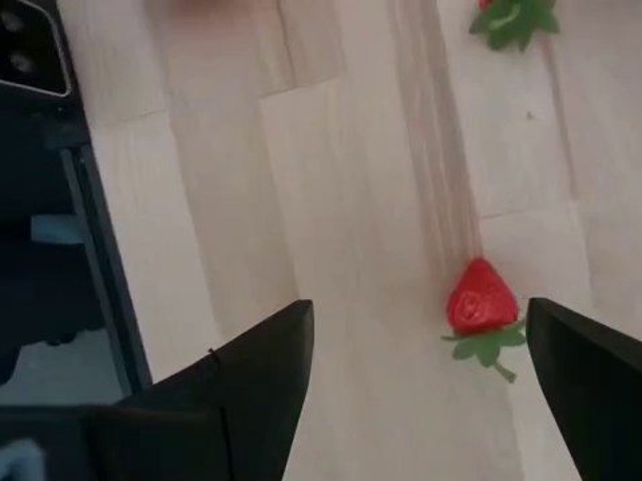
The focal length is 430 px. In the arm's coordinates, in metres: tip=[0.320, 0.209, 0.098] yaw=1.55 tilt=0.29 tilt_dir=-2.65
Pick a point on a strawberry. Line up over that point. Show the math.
Strawberry: pixel (479, 297)
Where the gripper would land: (431, 258)
Offset right in the picture ≈ 0.021 m
Offset up in the picture ≈ -0.013 m
Picture right, in the arm's axes = (cos(yaw), sin(yaw)) = (cos(1.55), sin(1.55)) = (0.021, 1.000)
Picture up, in the arm's axes = (-sin(yaw), cos(yaw)) = (-1.000, 0.021)
Move = offset right × picture right + offset up × picture up = 0.021 × (0.021, 1.000) + (-0.013) × (-1.000, 0.021) = (0.013, 0.021) m
New position = tip + move = (0.320, 0.209) + (0.013, 0.021) = (0.333, 0.230) m
Distance to move = √(0.013² + 0.021²) = 0.025 m
Lined up before the move (within 0.02 m)? 0.025 ≥ 0.02, so no
